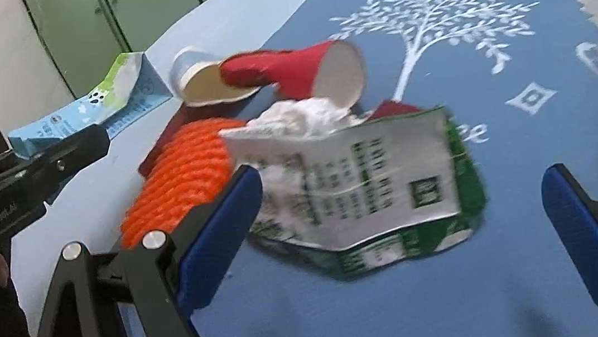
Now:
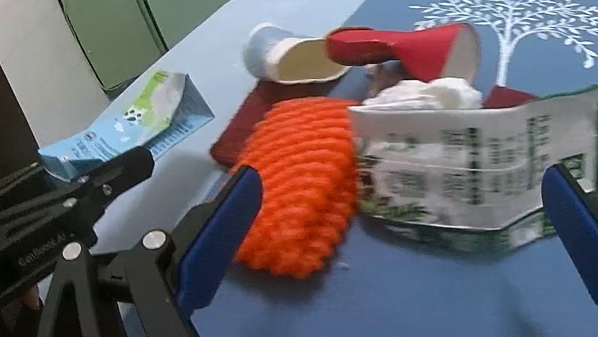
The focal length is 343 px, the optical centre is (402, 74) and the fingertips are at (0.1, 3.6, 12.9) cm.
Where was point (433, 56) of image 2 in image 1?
[304, 77]
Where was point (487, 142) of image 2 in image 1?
[312, 167]
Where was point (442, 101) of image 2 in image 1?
[298, 123]
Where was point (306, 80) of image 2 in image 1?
[214, 102]
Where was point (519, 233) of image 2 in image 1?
[374, 254]
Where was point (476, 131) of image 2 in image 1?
[301, 156]
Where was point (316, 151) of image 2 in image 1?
[201, 170]
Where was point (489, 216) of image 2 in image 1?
[331, 236]
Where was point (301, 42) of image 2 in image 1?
[205, 67]
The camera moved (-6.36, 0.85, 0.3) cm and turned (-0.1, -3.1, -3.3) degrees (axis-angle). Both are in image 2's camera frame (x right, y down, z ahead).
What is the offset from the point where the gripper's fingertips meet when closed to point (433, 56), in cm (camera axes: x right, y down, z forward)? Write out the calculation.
Same point in image 1: (304, 77)
Lens distortion: small
With the camera's turn undone = (304, 77) rotated by (0.1, 3.1, 3.3) degrees = (324, 71)
Parallax in x = 324 - 433 = -109 px
Pixels from centre = 324 - 402 = -78 px
Depth = (focal length * move right - pixels from centre * move ahead) / parallax = (343 * (-6.36) - (-78) * 0.3) / (-109) = (-2181.48 - (-23.4)) / (-109) = -2158.08 / (-109) = 19.8 cm
Right of the camera = (x - centre x) * depth / focal length = (433 - 402) * 19.8 / 343 = 1.8 cm
Down from the camera = (y - centre y) * depth / focal length = (56 - 74) * 19.8 / 343 = -1.0 cm
Offset = (right, down, depth) - fingertips = (1.8, -1.0, 19.8) - (0.1, 3.6, 12.9) = (1.7, -4.6, 6.9) cm
Between the fingers? no
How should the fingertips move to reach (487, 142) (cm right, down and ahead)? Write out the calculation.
Same point in image 1: (312, 167)
Lens distortion: small
With the camera's turn undone = (312, 167) rotated by (0.1, 3.1, 3.3) degrees = (327, 160)
Parallax in x = 327 - 487 = -160 px
Pixels from centre = 327 - 402 = -75 px
Depth = (focal length * move right - pixels from centre * move ahead) / parallax = (343 * (-6.36) - (-75) * 0.3) / (-160) = (-2181.48 - (-22.5)) / (-160) = -2158.98 / (-160) = 13.5 cm
Right of the camera = (x - centre x) * depth / focal length = (487 - 402) * 13.5 / 343 = 3.3 cm
Down from the camera = (y - centre y) * depth / focal length = (142 - 74) * 13.5 / 343 = 2.7 cm
Offset = (right, down, depth) - fingertips = (3.3, 2.7, 13.5) - (0.1, 3.6, 12.9) = (3.2, -0.9, 0.6) cm
Between the fingers? maybe
